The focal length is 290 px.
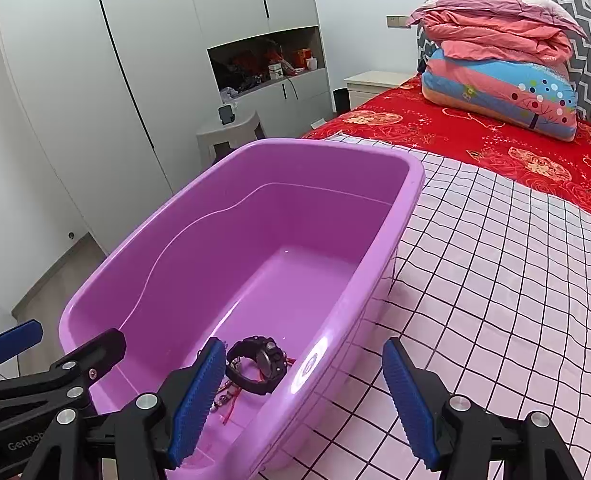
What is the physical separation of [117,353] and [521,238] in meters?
0.593

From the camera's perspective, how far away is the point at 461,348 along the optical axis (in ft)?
1.015

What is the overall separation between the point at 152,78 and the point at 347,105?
1351 millimetres

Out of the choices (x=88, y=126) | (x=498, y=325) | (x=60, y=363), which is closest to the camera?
(x=60, y=363)

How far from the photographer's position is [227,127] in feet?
4.305

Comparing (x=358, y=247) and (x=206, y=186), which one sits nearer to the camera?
(x=206, y=186)

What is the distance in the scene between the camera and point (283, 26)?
5.505 ft

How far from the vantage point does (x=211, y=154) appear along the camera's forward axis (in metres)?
1.507

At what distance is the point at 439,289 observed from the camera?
379 millimetres

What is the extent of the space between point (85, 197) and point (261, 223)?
1.302m

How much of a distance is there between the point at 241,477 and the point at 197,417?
63 mm

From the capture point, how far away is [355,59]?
6.378ft

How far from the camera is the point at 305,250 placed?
0.473 metres

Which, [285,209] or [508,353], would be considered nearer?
[508,353]

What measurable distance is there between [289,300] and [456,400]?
0.350m

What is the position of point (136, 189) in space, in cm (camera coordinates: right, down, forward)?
(-86.6, -29.6, 143.3)

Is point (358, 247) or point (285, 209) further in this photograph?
point (285, 209)

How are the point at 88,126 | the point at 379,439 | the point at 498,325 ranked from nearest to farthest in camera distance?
the point at 379,439
the point at 498,325
the point at 88,126

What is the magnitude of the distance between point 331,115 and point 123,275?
2460 millimetres

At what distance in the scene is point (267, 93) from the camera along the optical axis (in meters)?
1.843

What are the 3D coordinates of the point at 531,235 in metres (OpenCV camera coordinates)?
(0.443, -0.024, 0.423)

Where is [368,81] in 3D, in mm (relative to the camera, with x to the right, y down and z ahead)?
(443, -1009, 1615)

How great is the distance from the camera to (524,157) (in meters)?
0.644
